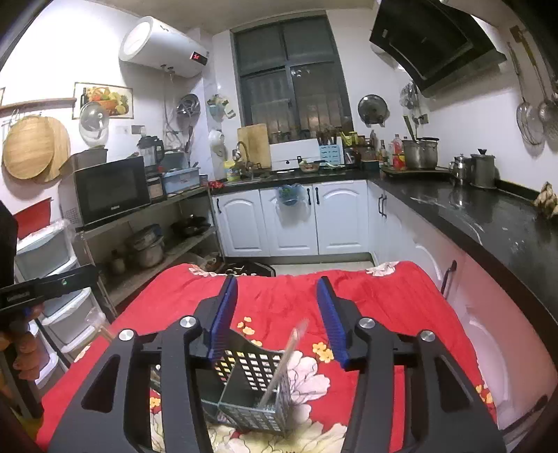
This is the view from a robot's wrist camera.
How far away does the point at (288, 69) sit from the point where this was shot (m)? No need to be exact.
The depth is 1.8 m.
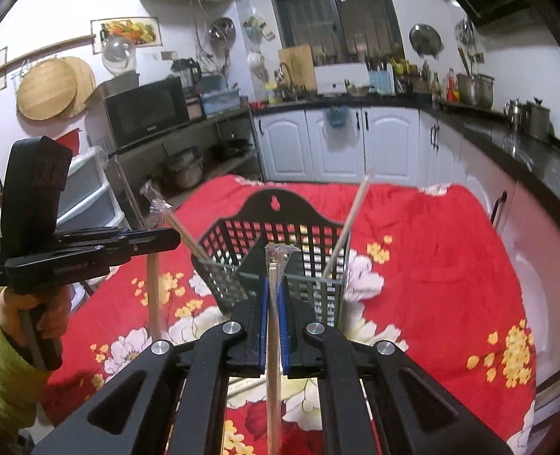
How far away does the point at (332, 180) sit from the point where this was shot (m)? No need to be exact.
The depth is 1.8 m.
